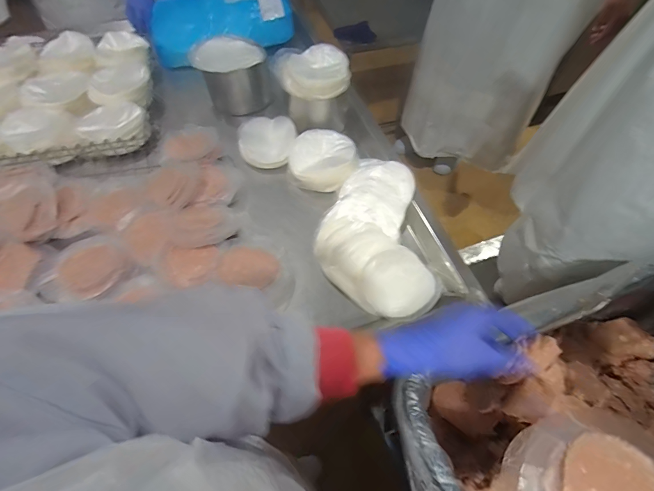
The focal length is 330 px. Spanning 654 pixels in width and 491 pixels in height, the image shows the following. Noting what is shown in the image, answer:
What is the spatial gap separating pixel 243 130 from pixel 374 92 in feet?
6.158

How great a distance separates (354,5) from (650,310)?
179.8cm

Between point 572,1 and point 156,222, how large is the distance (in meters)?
1.341

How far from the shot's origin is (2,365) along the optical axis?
0.143 metres

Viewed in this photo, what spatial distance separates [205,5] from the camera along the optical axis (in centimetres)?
93.2

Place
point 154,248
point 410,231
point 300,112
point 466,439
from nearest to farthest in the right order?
point 466,439, point 154,248, point 410,231, point 300,112

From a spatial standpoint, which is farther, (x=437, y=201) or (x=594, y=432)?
(x=437, y=201)

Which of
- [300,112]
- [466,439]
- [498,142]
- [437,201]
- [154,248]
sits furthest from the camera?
[437,201]

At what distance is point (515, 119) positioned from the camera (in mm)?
1279

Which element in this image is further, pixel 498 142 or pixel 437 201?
pixel 437 201

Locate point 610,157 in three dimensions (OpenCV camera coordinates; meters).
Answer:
(0.493, -0.153, 0.573)

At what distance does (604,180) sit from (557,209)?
0.125 metres

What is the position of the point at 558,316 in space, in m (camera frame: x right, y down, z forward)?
(0.326, 0.100, 0.464)

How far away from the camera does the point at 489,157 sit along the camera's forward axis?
1.426 metres

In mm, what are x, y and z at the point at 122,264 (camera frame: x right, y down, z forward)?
(-337, 31, 544)

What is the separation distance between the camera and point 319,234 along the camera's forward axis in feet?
1.896

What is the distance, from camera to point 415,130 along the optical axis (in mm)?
1545

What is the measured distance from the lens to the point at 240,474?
0.216 m

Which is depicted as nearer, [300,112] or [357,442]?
[300,112]

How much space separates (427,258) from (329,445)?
771 mm

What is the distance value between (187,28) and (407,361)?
0.987m

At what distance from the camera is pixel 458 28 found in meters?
1.187

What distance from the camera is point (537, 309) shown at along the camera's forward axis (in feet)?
1.616
